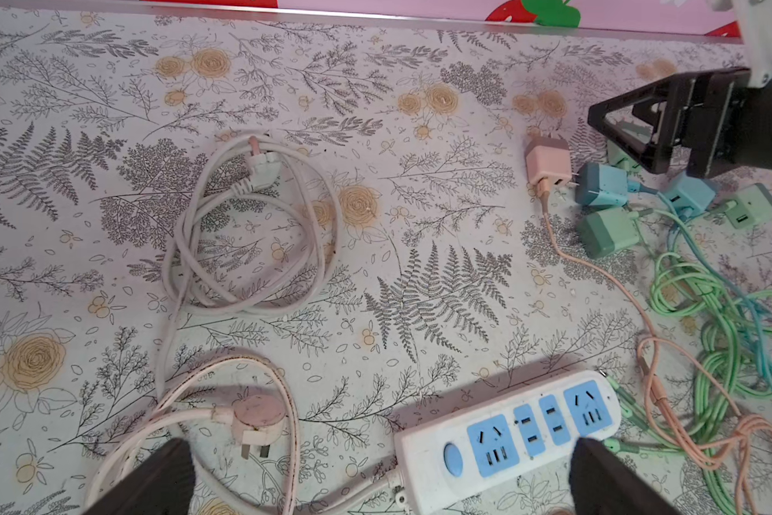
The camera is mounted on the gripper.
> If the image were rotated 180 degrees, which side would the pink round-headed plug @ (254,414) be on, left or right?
right
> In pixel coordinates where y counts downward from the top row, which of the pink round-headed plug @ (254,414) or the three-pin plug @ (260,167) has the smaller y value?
the three-pin plug
